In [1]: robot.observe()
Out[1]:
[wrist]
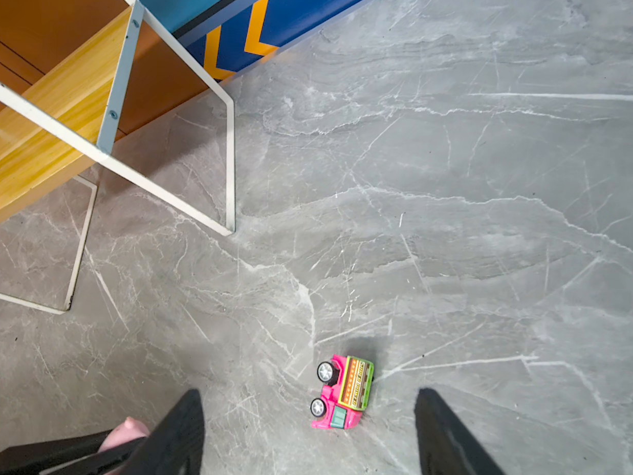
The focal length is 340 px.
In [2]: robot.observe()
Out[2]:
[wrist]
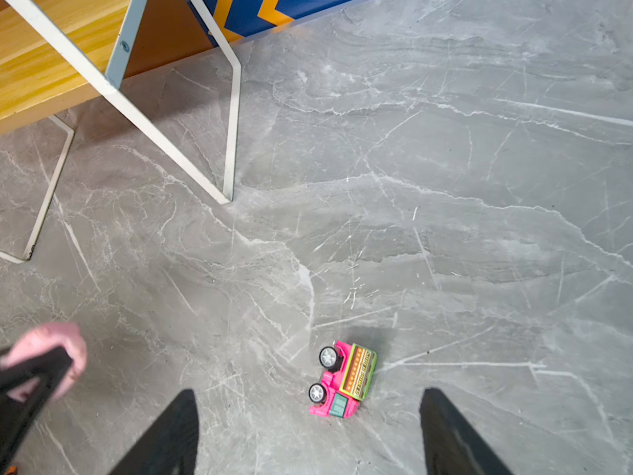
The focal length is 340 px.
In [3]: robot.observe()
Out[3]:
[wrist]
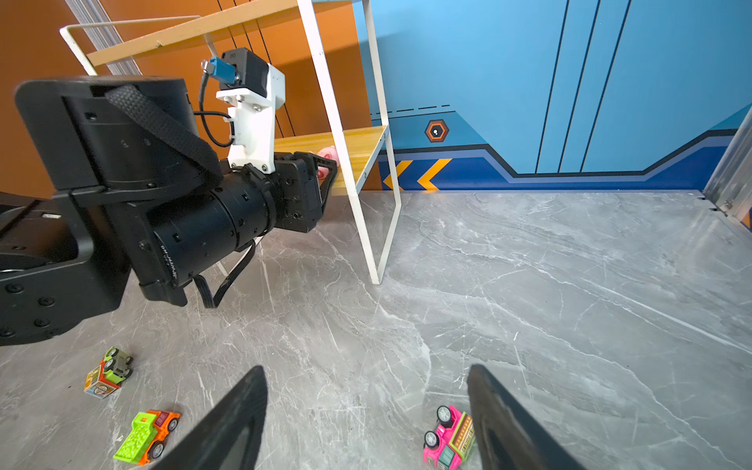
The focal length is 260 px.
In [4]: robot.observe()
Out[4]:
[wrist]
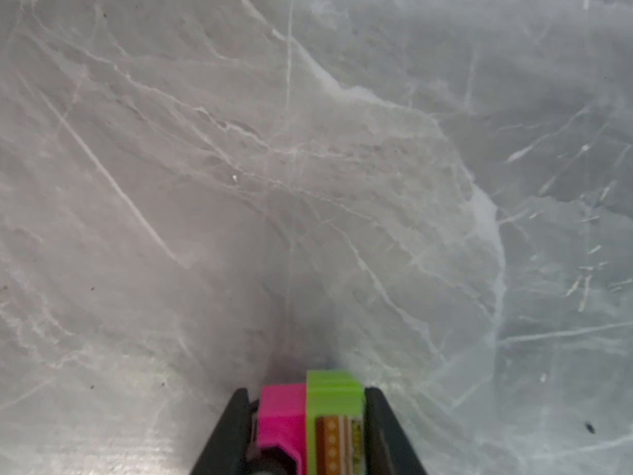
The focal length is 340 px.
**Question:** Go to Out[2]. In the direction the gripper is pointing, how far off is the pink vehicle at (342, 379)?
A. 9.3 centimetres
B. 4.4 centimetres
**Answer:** A.

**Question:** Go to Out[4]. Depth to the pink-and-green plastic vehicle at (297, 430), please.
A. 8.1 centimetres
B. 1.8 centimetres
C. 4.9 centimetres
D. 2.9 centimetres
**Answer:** A.

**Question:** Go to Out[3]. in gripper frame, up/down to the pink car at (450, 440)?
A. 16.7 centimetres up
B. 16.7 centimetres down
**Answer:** B.

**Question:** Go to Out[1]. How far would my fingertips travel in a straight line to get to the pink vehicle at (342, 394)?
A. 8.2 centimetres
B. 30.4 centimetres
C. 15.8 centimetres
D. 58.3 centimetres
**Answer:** C.

